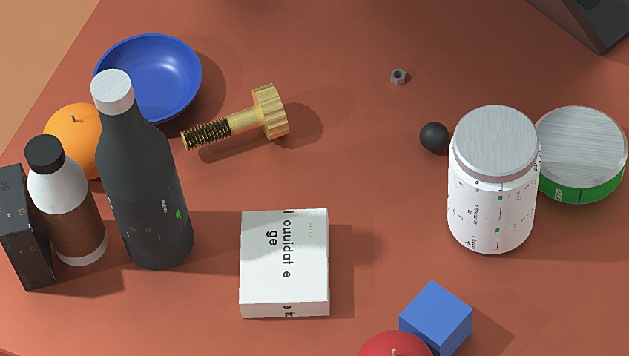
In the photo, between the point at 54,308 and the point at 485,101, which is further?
the point at 485,101

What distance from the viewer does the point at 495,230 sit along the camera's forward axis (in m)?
1.17

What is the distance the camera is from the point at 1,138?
2394 millimetres

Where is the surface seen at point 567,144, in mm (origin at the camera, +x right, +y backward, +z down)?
(217, -1227, -29)

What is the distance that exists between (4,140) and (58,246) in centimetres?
122.1

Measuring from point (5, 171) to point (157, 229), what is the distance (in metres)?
0.13

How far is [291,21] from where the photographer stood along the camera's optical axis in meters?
1.36

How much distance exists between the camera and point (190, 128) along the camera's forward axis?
1304 mm

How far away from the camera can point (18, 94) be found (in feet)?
8.00

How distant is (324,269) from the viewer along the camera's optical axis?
1.19 meters

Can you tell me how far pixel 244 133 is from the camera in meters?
1.30

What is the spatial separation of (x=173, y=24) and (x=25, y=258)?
0.30 meters

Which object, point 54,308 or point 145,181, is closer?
point 145,181

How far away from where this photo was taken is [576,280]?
1197mm

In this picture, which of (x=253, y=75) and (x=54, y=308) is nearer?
(x=54, y=308)

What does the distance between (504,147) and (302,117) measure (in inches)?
9.63

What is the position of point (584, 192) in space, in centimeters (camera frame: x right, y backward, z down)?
(22.9, -121.4, 1.2)
